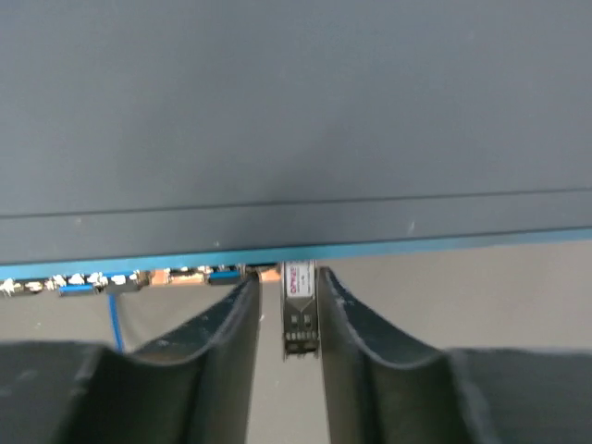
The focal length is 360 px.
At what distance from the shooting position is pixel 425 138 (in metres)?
0.14

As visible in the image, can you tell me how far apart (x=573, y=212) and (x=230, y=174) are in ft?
0.46

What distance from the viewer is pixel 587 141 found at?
0.490ft

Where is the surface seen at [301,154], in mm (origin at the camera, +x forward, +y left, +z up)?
(132, -2, 26)

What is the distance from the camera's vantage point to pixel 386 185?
0.14 m

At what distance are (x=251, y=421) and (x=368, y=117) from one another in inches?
15.16

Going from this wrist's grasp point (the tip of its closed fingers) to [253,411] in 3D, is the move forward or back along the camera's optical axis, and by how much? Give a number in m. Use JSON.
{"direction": "forward", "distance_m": 0.260}

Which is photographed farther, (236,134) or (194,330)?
(236,134)

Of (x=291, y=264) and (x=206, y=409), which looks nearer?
(x=206, y=409)

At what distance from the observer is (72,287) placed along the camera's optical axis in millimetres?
128

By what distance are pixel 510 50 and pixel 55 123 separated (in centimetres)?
17.4

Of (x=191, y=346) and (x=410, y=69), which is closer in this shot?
(x=191, y=346)

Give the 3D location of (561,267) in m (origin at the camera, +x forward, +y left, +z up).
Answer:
(0.495, -0.368, -0.059)

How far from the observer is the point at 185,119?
12.7cm

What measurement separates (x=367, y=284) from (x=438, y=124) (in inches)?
12.86

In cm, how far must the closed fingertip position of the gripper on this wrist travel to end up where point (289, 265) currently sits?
1.2

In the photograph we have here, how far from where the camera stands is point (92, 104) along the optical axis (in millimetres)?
123

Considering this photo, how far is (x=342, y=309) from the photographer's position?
10.3 cm

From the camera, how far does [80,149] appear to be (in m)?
0.12

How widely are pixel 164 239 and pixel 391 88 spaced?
101mm

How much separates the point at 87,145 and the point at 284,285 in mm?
85

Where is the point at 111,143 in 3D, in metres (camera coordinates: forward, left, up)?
(0.123, 0.063, 0.028)

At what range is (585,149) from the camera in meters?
0.15

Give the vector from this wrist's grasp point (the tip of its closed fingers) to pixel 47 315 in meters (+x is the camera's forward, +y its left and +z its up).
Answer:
(0.234, 0.262, -0.077)

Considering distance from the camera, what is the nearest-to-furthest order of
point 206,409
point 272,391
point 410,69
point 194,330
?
point 206,409 → point 194,330 → point 410,69 → point 272,391

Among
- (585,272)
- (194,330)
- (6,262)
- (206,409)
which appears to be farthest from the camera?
(585,272)

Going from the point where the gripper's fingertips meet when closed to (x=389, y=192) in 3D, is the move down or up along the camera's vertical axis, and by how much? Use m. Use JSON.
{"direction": "up", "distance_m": 0.032}
